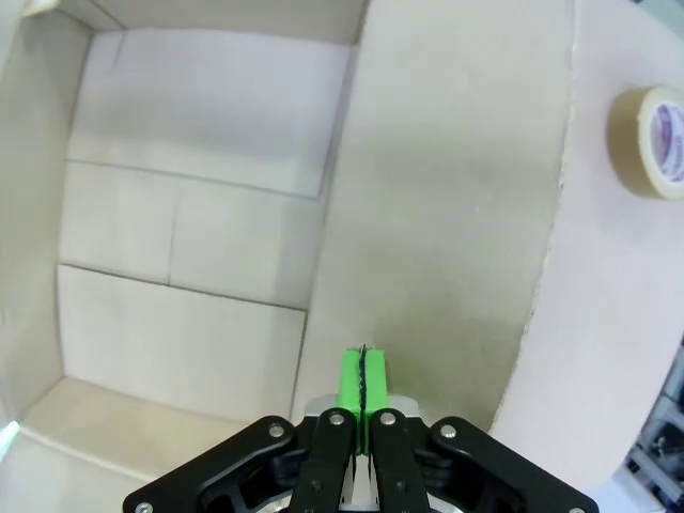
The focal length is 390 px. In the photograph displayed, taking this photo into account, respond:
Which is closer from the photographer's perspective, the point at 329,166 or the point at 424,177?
the point at 424,177

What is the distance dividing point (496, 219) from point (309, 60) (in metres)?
0.204

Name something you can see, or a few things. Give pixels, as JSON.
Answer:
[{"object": "tape roll", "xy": [652, 129]}]

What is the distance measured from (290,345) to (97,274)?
189 millimetres

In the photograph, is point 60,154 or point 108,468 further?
point 60,154

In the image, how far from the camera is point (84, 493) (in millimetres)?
212

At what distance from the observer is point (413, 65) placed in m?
0.168

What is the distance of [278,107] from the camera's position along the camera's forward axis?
28.5cm

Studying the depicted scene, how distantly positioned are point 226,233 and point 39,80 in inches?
8.30

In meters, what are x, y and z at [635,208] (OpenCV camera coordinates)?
(0.299, -0.059, 0.315)

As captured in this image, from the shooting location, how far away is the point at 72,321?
0.312 metres

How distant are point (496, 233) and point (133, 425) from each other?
1.080ft

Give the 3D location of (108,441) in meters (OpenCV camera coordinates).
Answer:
(-0.199, 0.149, 0.262)

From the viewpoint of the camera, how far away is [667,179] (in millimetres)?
259

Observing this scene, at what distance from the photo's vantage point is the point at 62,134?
267 mm

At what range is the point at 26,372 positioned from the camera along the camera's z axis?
0.254 m

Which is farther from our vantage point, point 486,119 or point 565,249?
point 565,249

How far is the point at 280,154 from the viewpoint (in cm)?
29.3
